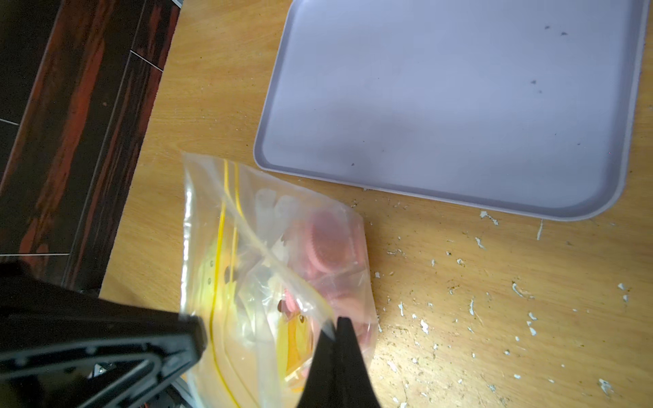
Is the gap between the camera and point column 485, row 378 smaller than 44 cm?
yep
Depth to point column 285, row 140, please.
32.9 cm
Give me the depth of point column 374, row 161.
26.4 cm
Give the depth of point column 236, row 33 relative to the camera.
43.4 cm
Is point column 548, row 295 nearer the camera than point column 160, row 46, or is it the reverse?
point column 548, row 295
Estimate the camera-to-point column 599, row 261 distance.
17.3 cm
